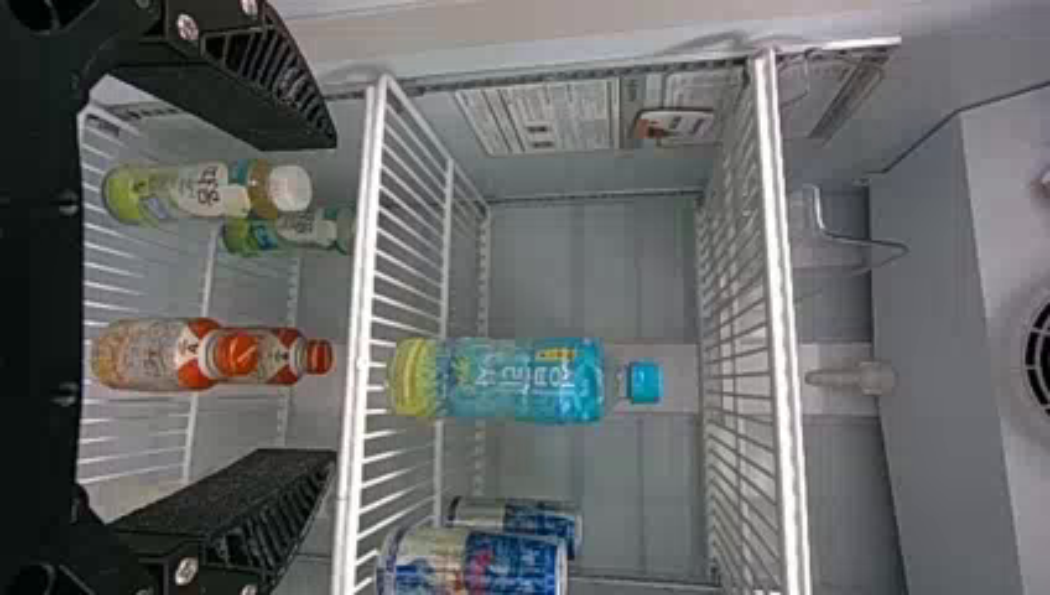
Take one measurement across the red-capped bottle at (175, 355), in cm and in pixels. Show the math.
Real size ≈ 6.0 cm
Opposite edges: (175, 321), (175, 390)
Size in pixels = 390 − 321 = 69 px
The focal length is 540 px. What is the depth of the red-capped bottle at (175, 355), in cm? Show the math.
Depth = focal length × real size / size in pixels = 540 × 6.0 / 69 = 47.0 cm
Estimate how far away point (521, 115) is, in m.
0.494
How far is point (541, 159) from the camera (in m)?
0.593
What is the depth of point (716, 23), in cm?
36.8
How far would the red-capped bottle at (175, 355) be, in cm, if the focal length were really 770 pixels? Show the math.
Depth = focal length × real size / size in pixels = 770 × 6.0 / 69 = 67.0 cm
